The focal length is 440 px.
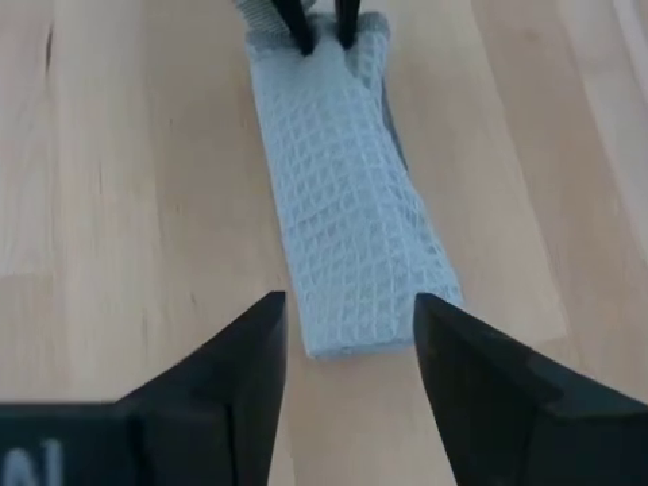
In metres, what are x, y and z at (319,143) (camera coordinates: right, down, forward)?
(-0.002, -0.045, 0.200)

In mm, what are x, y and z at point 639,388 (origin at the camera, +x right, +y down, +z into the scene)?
(145, 67, 204)

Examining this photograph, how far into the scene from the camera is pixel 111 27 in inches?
9.38

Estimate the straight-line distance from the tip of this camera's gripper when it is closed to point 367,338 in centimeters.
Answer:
6.7

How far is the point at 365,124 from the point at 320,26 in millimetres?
59

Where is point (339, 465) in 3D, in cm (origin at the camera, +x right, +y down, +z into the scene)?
(0.7, 9.8, 19.2)

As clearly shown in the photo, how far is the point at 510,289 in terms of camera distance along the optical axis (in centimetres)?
21.3

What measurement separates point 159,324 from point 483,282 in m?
0.155

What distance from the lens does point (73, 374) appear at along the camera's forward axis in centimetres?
19.8

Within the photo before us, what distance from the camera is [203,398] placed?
6.0 centimetres

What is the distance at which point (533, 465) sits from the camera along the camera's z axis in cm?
6.1

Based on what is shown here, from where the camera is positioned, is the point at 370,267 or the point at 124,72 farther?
the point at 124,72

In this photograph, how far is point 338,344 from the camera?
17.8cm

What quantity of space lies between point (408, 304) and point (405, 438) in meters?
0.068

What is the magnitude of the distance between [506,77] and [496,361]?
0.702 ft

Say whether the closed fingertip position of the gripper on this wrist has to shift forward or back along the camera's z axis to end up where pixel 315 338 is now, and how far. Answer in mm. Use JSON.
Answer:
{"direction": "forward", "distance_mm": 74}

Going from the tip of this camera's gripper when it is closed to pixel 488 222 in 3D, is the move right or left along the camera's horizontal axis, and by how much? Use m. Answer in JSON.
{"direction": "right", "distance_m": 0.073}

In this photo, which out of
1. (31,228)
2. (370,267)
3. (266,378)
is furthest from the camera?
(31,228)

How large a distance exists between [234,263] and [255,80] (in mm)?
93

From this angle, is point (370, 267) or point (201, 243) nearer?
point (370, 267)

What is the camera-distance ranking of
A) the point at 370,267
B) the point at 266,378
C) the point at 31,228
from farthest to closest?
the point at 31,228 > the point at 370,267 > the point at 266,378

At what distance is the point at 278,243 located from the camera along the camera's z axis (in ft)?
0.704

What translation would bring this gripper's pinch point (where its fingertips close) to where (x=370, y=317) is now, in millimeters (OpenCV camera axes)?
(10, 11, 65)

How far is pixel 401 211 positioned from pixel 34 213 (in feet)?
0.588

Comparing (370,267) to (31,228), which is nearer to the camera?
(370,267)

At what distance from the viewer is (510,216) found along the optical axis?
22.1 centimetres

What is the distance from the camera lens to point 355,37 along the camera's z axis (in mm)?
211
